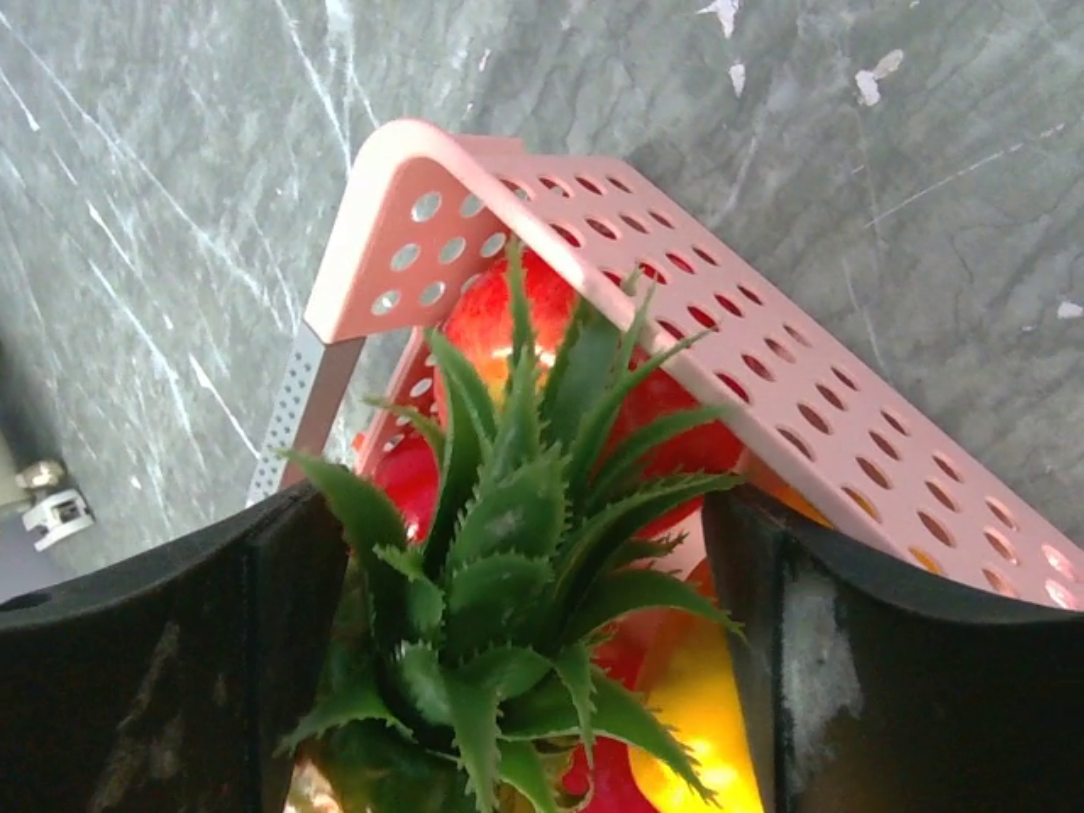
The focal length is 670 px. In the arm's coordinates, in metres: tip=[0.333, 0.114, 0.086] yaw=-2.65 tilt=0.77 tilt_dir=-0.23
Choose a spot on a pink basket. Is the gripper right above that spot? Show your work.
Pink basket: pixel (434, 199)
Spot straight below the gripper: (689, 379)
Error right in the picture ≈ -0.033 m
Error up in the picture ≈ 0.057 m
Picture right, in the arm's axes = (cos(yaw), sin(yaw)) = (cos(-2.65), sin(-2.65)) = (-0.882, -0.472)
Picture up, in the arm's axes = (-sin(yaw), cos(yaw)) = (0.472, -0.882)
Move = error right * picture right + error up * picture up = -0.033 * (-0.882, -0.472) + 0.057 * (0.472, -0.882) = (0.056, -0.035) m
Target = tip + move = (0.333, 0.114) + (0.056, -0.035) = (0.389, 0.079) m
Distance to move = sqrt(0.056^2 + (-0.035)^2) = 0.066 m
Lined up (within 0.02 m)? 0.066 >= 0.02, so no
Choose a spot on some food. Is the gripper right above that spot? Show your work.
Food: pixel (461, 695)
Spot straight below the gripper: (689, 379)
Error right in the picture ≈ 0.022 m (measured parallel to the ground, though from here the point appears left of the landing spot)
Error up in the picture ≈ -0.010 m
Picture right, in the arm's axes = (cos(yaw), sin(yaw)) = (cos(-2.65), sin(-2.65)) = (-0.882, -0.472)
Picture up, in the arm's axes = (-sin(yaw), cos(yaw)) = (0.472, -0.882)
Move = error right * picture right + error up * picture up = 0.022 * (-0.882, -0.472) + (-0.010) * (0.472, -0.882) = (-0.024, -0.002) m
Target = tip + move = (0.333, 0.114) + (-0.024, -0.002) = (0.309, 0.112) m
Distance to move = sqrt((-0.024)^2 + (-0.002)^2) = 0.024 m
Lined up (within 0.02 m)? 0.024 >= 0.02, so no
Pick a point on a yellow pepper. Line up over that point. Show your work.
Yellow pepper: pixel (702, 695)
Spot straight below the gripper: (689, 379)
Error right in the picture ≈ 0.046 m
Error up in the picture ≈ -0.030 m
Picture right, in the arm's axes = (cos(yaw), sin(yaw)) = (cos(-2.65), sin(-2.65)) = (-0.882, -0.472)
Picture up, in the arm's axes = (-sin(yaw), cos(yaw)) = (0.472, -0.882)
Move = error right * picture right + error up * picture up = 0.046 * (-0.882, -0.472) + (-0.030) * (0.472, -0.882) = (-0.055, 0.005) m
Target = tip + move = (0.333, 0.114) + (-0.055, 0.005) = (0.278, 0.119) m
Distance to move = sqrt((-0.055)^2 + 0.005^2) = 0.055 m
Lined up before the move (within 0.02 m)? 0.055 >= 0.02, so no
